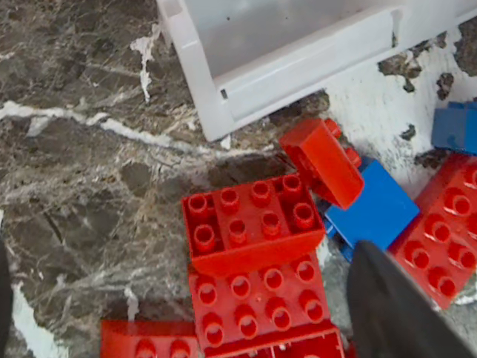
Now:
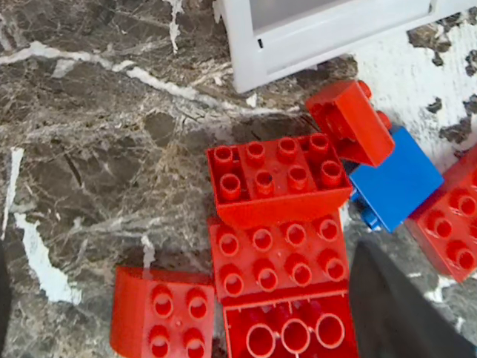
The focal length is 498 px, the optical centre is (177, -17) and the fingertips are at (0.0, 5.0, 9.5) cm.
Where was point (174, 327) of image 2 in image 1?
out of view
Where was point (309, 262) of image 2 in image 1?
[289, 305]
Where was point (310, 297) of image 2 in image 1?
[292, 341]
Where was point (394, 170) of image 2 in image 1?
[367, 206]
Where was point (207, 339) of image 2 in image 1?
out of view
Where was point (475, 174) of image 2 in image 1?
[445, 197]
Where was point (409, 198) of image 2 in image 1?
[386, 231]
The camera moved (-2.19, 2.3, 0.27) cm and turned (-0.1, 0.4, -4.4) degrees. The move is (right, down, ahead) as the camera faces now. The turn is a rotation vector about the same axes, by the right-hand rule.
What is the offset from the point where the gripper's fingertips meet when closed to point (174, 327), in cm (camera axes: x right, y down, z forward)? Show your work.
Match in image 1: out of view, so can't triangulate
Depth by eye: about 22.5 cm
Right of the camera: about -0.1 cm
Down from the camera: about 14.6 cm
Offset = (right, down, depth) - fingertips = (-0.1, 14.6, 22.5) - (0.0, 5.0, 9.5) = (-0.1, 9.6, 13.0) cm
If I closed now, would that point be between the fingertips? no
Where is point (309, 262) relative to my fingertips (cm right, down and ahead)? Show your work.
Match in image 1: (289, 305)
Lens distortion: small
With the camera's turn undone = (289, 305) rotated by (0.1, -0.4, 4.4) degrees = (260, 311)
Disparity in x = 260 - 309 = -49 px
Pixels from centre = 260 - 177 = 83 px
Depth = (focal length * move right - pixels from centre * move ahead) / disparity = (498 * (-2.19) - 83 * 0.27) / (-49) = (-1090.62 - 22.41) / (-49) = -1113.03 / (-49) = 22.7 cm
Right of the camera: about 6.0 cm
Down from the camera: about 11.9 cm
Offset = (right, down, depth) - fingertips = (6.0, 11.9, 22.7) - (0.0, 5.0, 9.5) = (6.0, 6.9, 13.2) cm
If I closed now, would that point be between the fingertips? no
